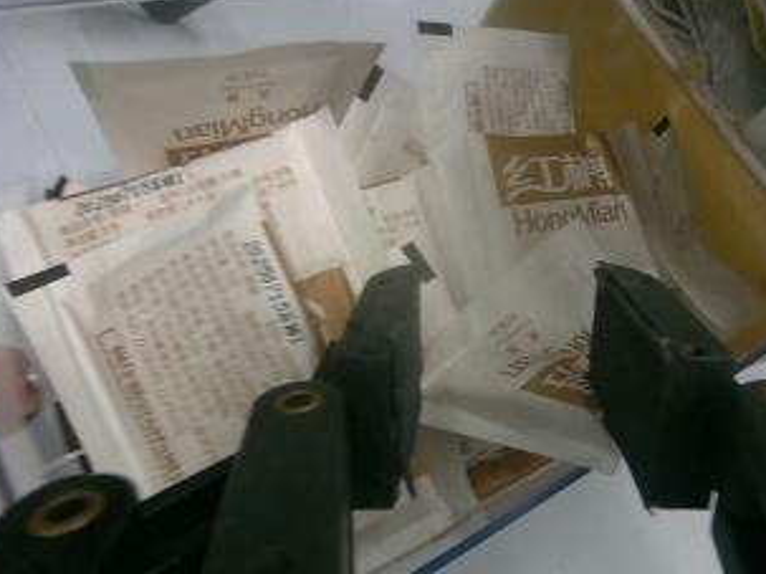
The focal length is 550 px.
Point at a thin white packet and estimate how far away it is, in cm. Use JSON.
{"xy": [180, 107], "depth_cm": 12.8}
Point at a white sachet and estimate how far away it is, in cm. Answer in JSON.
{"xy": [165, 324], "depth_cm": 9.5}
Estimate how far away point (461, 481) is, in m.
0.11
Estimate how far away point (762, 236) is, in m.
0.14
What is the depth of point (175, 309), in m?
0.10
